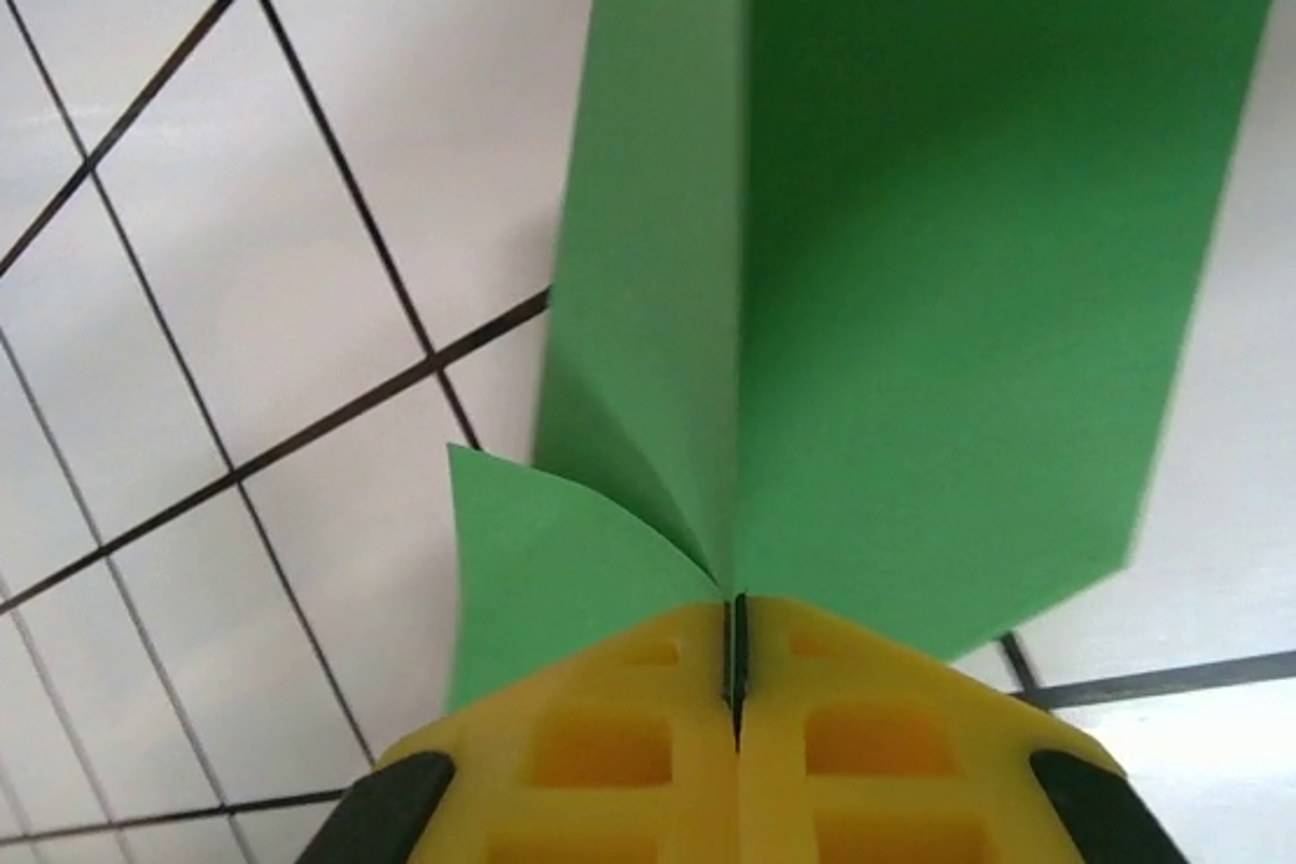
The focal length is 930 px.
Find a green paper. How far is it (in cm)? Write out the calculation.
Position in the image: (1005, 33)
Edge pixels: (745, 234), (1205, 246)
Apparent size = sqrt((1205 - 745)^2 + (246 - 234)^2) = 460 px
Actual size ≈ 6.7 cm
Depth = focal length * actual size / apparent size = 930 * 6.7 / 460 = 13.5 cm
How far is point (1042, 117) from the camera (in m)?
0.13
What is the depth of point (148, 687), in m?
0.33
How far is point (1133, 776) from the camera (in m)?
0.15
